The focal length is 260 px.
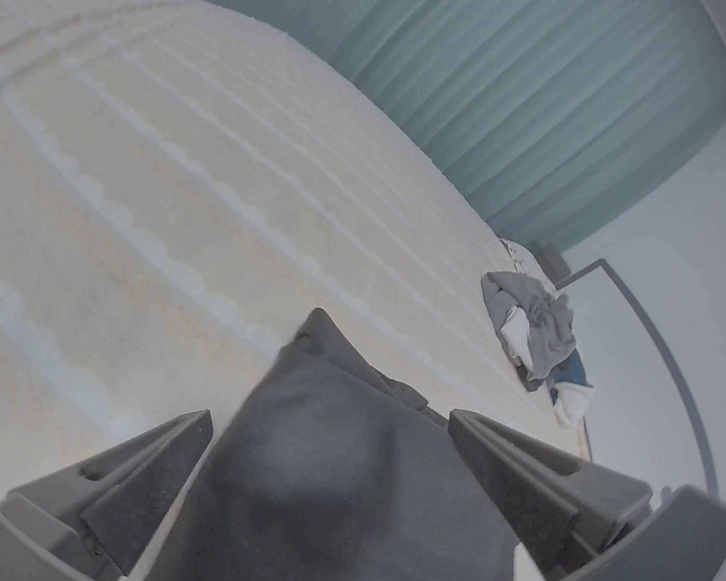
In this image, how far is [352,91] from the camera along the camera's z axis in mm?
850

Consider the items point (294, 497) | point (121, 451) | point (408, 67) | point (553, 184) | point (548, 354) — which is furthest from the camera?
point (553, 184)

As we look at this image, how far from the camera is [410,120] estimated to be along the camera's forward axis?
1313mm

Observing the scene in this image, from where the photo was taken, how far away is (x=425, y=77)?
115.7 cm

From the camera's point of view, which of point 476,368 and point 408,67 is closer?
point 476,368

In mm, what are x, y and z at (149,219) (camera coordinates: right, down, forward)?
(-125, -43, 119)

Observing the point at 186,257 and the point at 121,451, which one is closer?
the point at 121,451

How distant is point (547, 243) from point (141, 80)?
6.625 feet

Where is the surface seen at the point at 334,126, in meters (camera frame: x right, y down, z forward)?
(-0.046, -0.301, 0.423)

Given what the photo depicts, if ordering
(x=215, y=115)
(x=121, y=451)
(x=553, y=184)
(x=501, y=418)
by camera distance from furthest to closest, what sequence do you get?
(x=553, y=184) → (x=501, y=418) → (x=215, y=115) → (x=121, y=451)

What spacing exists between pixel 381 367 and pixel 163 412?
0.15 meters

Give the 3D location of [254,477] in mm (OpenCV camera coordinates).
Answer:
(-42, 77, 85)

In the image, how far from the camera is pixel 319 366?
126 millimetres

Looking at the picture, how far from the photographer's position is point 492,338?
42.3 centimetres

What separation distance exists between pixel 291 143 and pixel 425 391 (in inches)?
12.06

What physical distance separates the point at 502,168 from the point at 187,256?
1678 mm

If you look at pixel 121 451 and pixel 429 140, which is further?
pixel 429 140

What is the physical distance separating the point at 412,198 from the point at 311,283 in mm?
387

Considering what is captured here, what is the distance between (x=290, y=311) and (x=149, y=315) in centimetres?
8.4

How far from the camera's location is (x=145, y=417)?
79 millimetres

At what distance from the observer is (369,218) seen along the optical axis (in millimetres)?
311

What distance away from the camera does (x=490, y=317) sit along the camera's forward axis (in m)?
0.47

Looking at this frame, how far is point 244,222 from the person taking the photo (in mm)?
171
